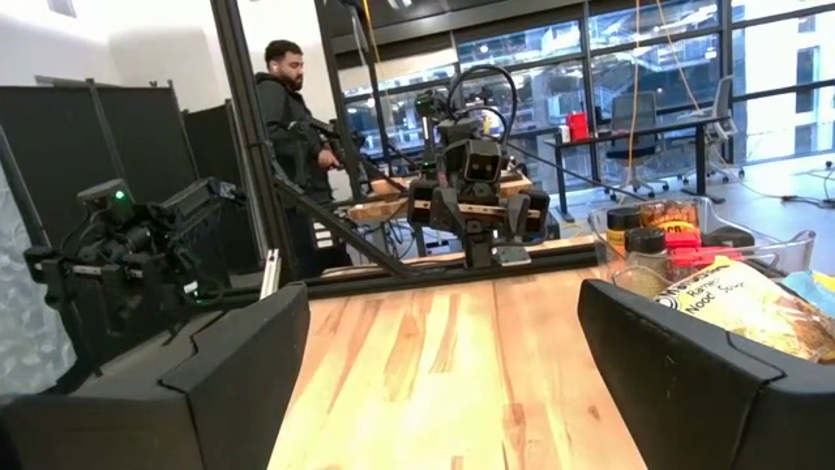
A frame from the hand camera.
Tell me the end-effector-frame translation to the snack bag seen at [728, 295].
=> Right by 241 millimeters; down by 110 millimeters; forward by 203 millimeters.
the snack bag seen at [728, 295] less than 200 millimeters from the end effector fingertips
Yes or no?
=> No.
